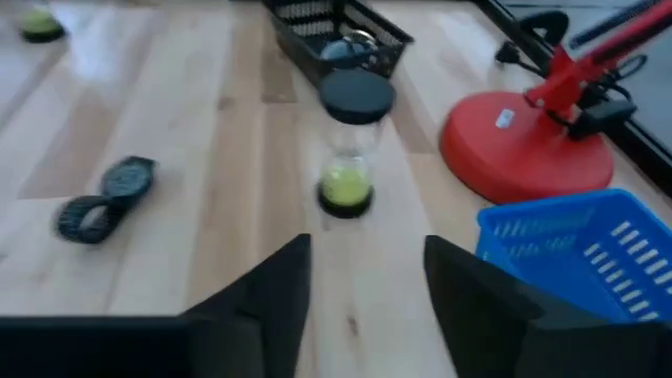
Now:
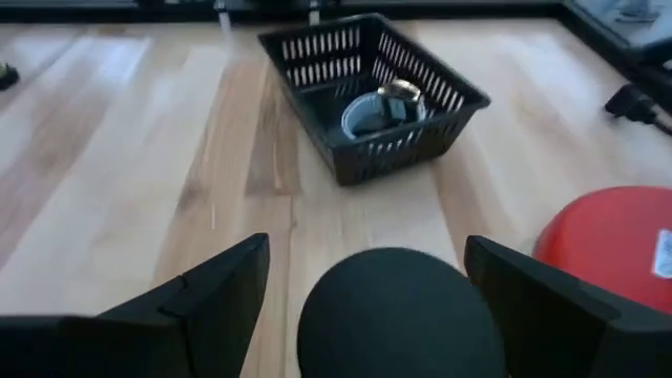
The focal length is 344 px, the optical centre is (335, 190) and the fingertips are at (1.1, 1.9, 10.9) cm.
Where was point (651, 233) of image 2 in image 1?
[498, 110]
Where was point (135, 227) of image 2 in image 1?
[190, 118]
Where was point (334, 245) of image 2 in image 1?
[323, 127]
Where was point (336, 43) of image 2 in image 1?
[314, 10]
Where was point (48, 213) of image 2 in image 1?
[129, 110]
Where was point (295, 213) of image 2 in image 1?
[296, 112]
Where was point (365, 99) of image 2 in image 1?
[337, 43]
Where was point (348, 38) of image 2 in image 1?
[322, 6]
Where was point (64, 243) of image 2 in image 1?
[146, 125]
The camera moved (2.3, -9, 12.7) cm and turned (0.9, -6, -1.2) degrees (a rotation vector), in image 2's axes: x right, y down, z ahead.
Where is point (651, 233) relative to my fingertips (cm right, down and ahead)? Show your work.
Same point in image 1: (498, 110)
Lens distortion: small
With the camera's turn undone = (498, 110) rotated by (-0.9, 6, 1.2) degrees = (546, 115)
Parallax in y = 115 − 233 = -118 px
Pixels from centre = 115 − 190 = -75 px
Depth = (focal length × move down − pixels from centre × move ahead) / parallax = (344 × (-9) − (-75) × 12.7) / (-118) = (-3096 − (-952.5)) / (-118) = -2143.5 / (-118) = 18.2 cm
Right of the camera ≈ 16.9 cm
Down from the camera ≈ 2.3 cm
From the fingertips = (right, down, depth) − fingertips = (16.9, 2.3, 18.2) − (1.1, 1.9, 10.9) = (15.8, 0.4, 7.3) cm
Between the fingers? no
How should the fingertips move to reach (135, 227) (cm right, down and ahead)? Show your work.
Same point in image 1: (190, 118)
Lens distortion: small
With the camera's turn undone = (190, 118) rotated by (-0.9, 6, 1.2) degrees = (233, 124)
Parallax in y = 124 − 227 = -103 px
Pixels from centre = 124 − 190 = -66 px
Depth = (focal length × move down − pixels from centre × move ahead) / parallax = (344 × (-9) − (-66) × 12.7) / (-103) = (-3096 − (-838.2)) / (-103) = -2257.8 / (-103) = 21.9 cm
Right of the camera = (x − centre x) × depth / focal length = (135 − 335) × 21.9 / 344 = -12.7 cm
Down from the camera = (y − centre y) × depth / focal length = (227 − 190) × 21.9 / 344 = 2.4 cm
From the fingertips = (right, down, depth) − fingertips = (-12.7, 2.4, 21.9) − (1.1, 1.9, 10.9) = (-13.8, 0.5, 11.0) cm
Between the fingers? no
